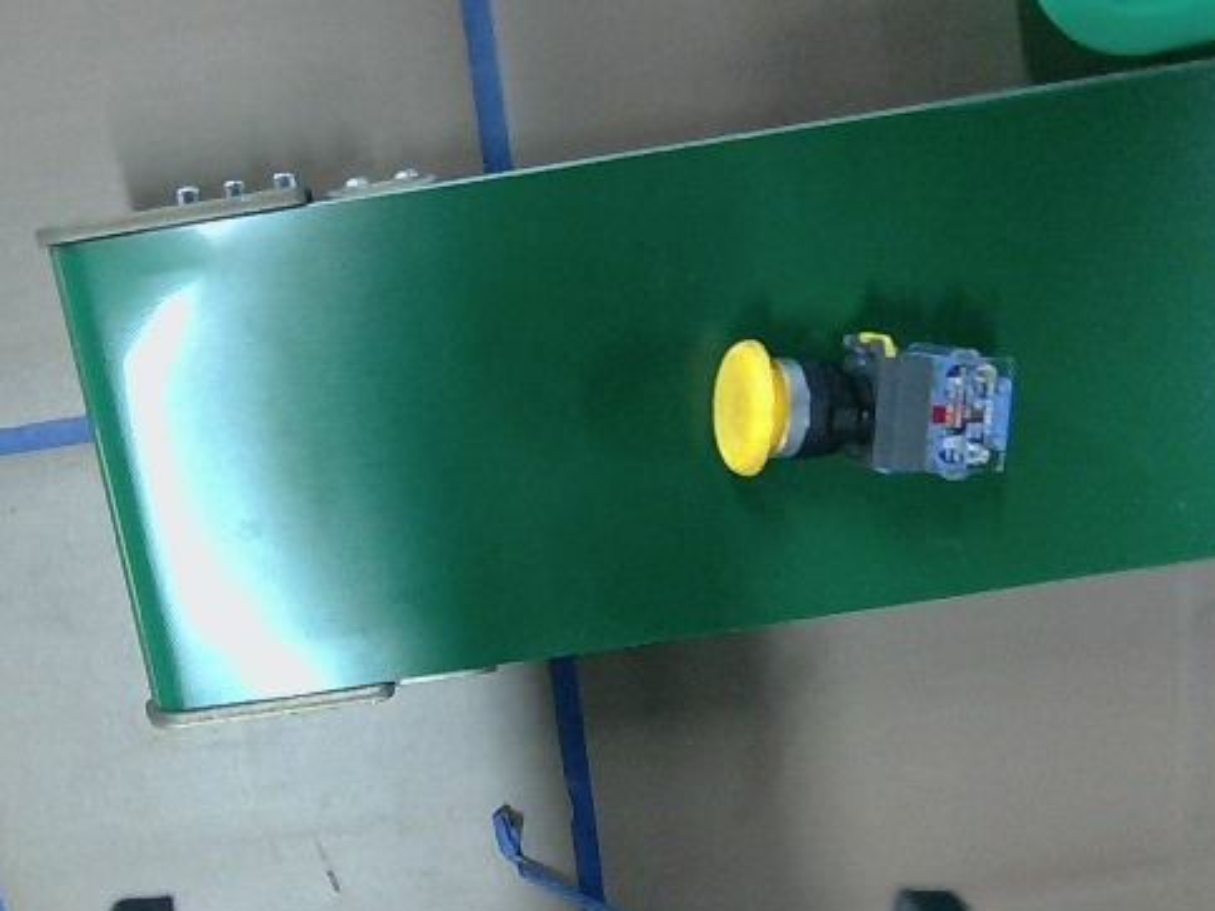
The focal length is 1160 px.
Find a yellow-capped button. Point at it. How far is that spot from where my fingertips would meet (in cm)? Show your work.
Where the fingertips would meet: pixel (539, 906), depth ≈ 16.0 cm
Yellow-capped button: pixel (753, 393), depth ≈ 32.4 cm
Forward = object depth − fingertip depth = 32.4 − 16.0 = 16.4 cm
Right of the fingertips ≈ 7.2 cm
Down from the fingertips ≈ -8.3 cm
Distance = √(forward² + right² + down²) = √(16.4² + 7.2² + (-8.3)²) = 19.7 cm
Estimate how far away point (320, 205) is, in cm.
33.6
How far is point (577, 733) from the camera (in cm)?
45.3
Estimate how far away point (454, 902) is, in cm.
46.9
